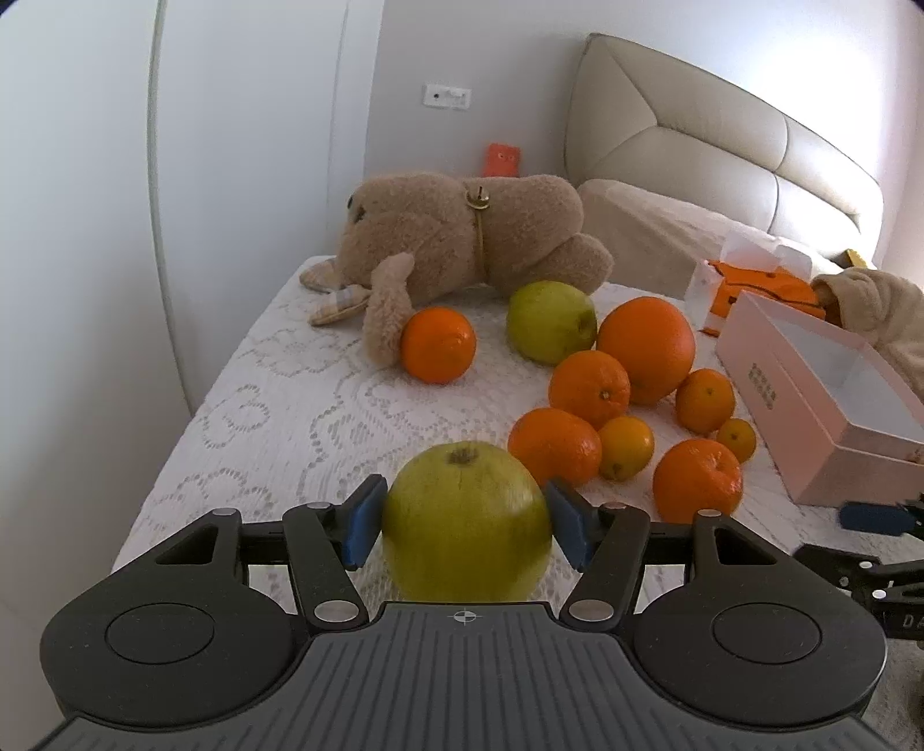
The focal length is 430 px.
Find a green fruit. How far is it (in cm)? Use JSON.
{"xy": [466, 530], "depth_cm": 11.0}
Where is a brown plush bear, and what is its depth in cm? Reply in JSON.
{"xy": [421, 235], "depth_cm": 28.7}
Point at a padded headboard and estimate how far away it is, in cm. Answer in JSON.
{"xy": [656, 123], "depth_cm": 124.0}
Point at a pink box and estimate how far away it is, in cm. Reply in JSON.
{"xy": [819, 382], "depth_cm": 20.9}
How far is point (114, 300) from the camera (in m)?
0.350
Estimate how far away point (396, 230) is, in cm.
28.6
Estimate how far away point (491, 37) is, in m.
1.202
